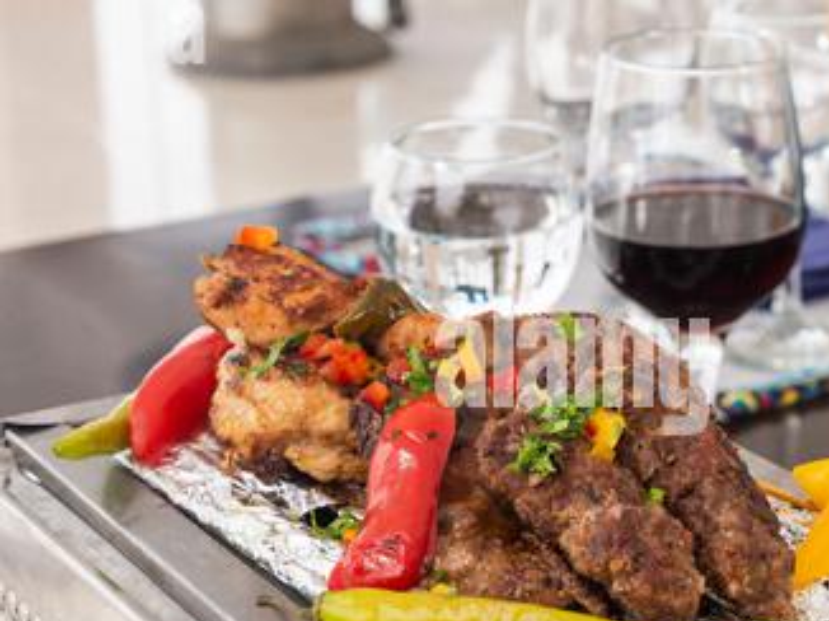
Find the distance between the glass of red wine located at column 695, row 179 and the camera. Around 1.464 m.
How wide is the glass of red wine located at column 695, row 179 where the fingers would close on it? Around 0.096 m.
